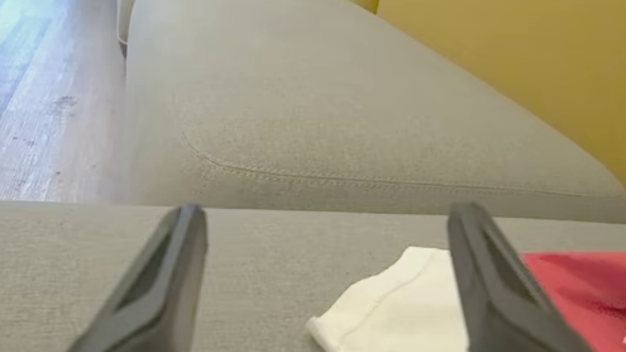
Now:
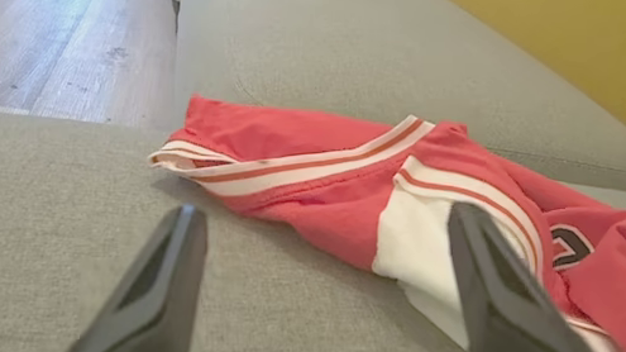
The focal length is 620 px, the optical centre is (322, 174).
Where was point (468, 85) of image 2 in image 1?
[421, 121]
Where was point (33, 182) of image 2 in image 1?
out of view
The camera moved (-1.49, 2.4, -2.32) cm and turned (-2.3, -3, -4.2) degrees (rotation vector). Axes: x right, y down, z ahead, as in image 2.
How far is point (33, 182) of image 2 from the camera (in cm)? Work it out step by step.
Match in image 1: out of view, so can't triangulate
Depth by eye ≈ 29.8 cm
